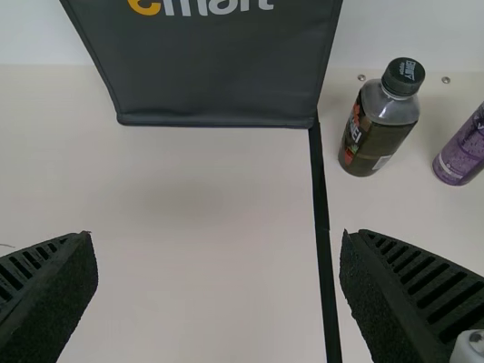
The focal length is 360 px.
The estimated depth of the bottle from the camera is 40.4 cm.
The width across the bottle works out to 7.4 cm.
